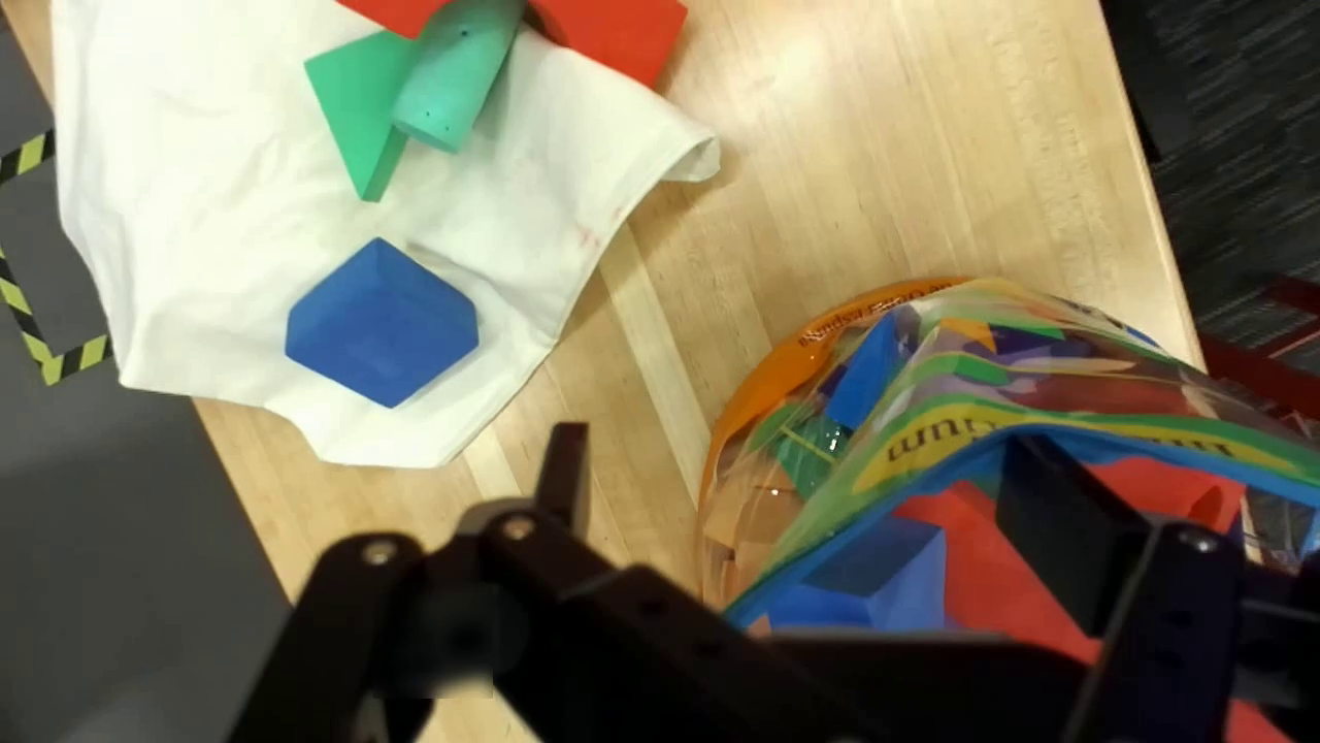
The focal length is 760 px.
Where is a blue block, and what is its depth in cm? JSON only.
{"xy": [381, 321], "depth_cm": 41.1}
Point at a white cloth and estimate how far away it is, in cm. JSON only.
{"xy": [206, 237], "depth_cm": 42.1}
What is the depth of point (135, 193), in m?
0.422
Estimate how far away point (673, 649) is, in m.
0.082
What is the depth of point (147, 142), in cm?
42.3
